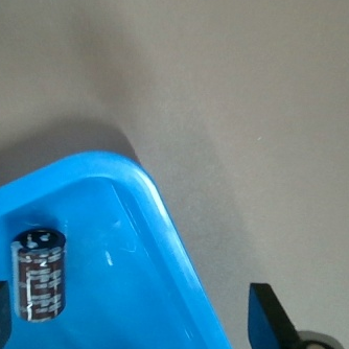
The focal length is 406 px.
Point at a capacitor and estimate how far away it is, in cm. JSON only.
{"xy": [39, 276], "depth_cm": 22.6}
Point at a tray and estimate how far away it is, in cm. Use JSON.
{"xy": [167, 215], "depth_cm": 22.6}
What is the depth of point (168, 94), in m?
0.238
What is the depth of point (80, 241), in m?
0.254
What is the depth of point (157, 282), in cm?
27.4
